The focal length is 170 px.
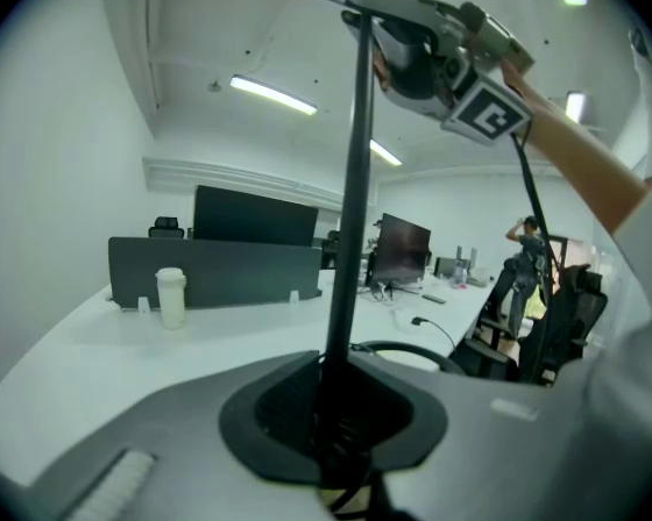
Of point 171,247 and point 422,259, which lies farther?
point 422,259

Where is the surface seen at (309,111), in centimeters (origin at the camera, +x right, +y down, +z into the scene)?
(-24.1, -221.7, 216.6)

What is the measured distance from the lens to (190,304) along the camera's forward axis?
554 mm

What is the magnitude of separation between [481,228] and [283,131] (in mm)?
4632

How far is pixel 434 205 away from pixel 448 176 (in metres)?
0.790

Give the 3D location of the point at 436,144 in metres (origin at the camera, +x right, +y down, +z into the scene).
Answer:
(2.483, -2.661, 3.238)

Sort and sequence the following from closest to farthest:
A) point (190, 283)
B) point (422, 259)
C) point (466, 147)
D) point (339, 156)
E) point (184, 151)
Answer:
point (190, 283)
point (422, 259)
point (184, 151)
point (466, 147)
point (339, 156)

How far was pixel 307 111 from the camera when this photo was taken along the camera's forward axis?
2167 millimetres

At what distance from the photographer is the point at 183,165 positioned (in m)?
2.294

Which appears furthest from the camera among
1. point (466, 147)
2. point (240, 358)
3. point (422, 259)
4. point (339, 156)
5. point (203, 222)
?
point (339, 156)

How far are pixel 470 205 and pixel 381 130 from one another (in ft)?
8.140

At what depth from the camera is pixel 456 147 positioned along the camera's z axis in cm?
306.7

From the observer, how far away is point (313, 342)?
1.644 ft

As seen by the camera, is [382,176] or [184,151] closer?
[184,151]

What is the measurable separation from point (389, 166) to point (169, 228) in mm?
5217

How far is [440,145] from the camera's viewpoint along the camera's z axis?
322.3 centimetres

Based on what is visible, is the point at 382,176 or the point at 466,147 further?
the point at 382,176

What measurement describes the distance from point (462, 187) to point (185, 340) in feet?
15.928

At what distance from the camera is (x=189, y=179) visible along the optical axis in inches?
103.61

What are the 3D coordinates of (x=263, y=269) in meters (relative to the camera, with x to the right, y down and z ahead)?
(-0.256, 0.035, 0.698)

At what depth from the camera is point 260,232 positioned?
0.841m

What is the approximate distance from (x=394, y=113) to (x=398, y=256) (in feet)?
10.608

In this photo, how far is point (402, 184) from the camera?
14.382 ft
